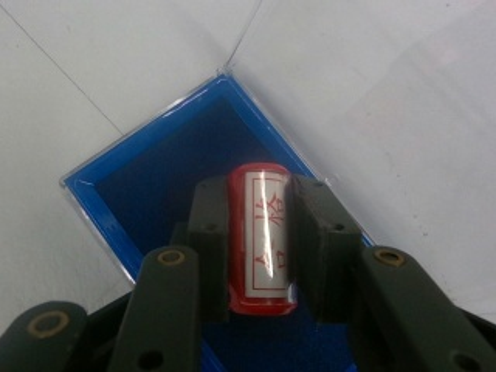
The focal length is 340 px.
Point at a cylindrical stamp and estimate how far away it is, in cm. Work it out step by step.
Position in the image: (262, 290)
Opposite edges: (260, 163), (262, 313)
Span in the image = sqrt((262 - 260)^2 + (313 - 163)^2) = 150 px
Real span: about 4.0 cm
Distance = focal length * real span / span in the image = 340 * 4.0 / 150 = 9.1 cm
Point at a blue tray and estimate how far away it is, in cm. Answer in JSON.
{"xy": [211, 135], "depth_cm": 14.3}
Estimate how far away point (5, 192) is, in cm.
14.6
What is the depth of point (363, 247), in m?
0.07
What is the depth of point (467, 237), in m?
0.16
